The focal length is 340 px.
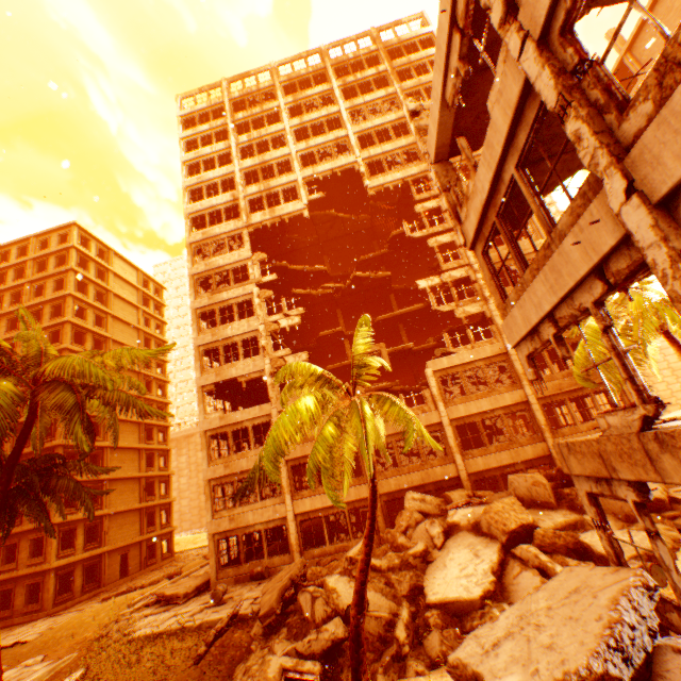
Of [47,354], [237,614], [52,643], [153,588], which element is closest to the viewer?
[47,354]

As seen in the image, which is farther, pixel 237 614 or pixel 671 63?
pixel 237 614

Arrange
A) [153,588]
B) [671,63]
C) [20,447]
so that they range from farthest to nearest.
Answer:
1. [153,588]
2. [20,447]
3. [671,63]

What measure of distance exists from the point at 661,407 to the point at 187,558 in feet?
147

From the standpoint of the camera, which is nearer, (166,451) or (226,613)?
(226,613)

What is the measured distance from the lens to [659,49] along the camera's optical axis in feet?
81.6

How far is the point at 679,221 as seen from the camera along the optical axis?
3.59 metres

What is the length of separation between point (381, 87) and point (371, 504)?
36086 mm

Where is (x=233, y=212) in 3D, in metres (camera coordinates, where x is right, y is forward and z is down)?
(-9.33, 29.72, -11.19)

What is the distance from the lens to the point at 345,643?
941cm

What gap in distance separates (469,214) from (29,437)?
49.8ft

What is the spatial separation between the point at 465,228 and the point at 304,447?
15845mm

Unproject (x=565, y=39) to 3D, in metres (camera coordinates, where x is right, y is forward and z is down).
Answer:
(2.95, 4.46, -3.93)

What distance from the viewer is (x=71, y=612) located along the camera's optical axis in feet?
79.4

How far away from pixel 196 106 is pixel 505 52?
36.3 metres

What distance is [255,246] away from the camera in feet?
98.2

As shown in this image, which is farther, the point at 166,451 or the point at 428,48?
the point at 166,451

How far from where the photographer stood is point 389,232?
3231 cm

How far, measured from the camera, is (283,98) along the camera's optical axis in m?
31.3

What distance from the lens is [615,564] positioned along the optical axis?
6633mm

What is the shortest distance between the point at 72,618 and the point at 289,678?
21.3 m

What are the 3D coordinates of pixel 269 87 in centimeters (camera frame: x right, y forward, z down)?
(-667, 3209, -2382)

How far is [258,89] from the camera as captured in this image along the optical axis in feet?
105
